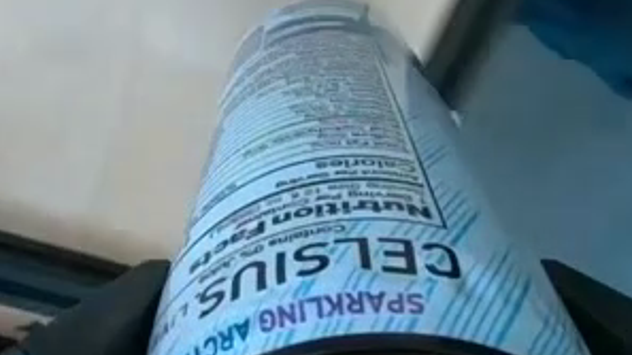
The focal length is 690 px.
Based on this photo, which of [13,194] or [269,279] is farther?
[13,194]

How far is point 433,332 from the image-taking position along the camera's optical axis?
0.066 m

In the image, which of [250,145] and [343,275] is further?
[250,145]

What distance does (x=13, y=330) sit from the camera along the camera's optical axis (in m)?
0.291

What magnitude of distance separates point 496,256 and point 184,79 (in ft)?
0.605

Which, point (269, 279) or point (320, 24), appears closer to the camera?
point (269, 279)

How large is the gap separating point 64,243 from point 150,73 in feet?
0.271

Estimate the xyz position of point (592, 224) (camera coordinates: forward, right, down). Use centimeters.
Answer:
(126.9, 50.1, 8.5)

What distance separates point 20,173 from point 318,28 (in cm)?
15.3

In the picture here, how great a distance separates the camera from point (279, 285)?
73mm

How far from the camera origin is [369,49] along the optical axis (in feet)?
0.467

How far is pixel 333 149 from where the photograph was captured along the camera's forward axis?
9.7 centimetres

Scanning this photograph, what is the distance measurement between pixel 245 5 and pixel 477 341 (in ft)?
0.620

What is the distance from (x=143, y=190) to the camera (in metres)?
0.266

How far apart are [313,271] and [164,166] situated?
19.7cm

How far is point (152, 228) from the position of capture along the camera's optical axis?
0.275 metres

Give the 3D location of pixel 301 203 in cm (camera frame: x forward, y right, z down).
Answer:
(8.6, -0.2, 0.3)

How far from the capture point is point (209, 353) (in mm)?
70

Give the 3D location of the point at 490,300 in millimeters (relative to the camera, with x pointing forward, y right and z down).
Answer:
(72, 18, 13)

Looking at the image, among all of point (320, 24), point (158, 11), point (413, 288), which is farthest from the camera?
point (158, 11)

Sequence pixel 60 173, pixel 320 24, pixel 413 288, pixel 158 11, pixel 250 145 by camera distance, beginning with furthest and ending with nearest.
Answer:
pixel 60 173 → pixel 158 11 → pixel 320 24 → pixel 250 145 → pixel 413 288

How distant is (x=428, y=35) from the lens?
0.248 metres

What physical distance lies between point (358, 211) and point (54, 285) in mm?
215
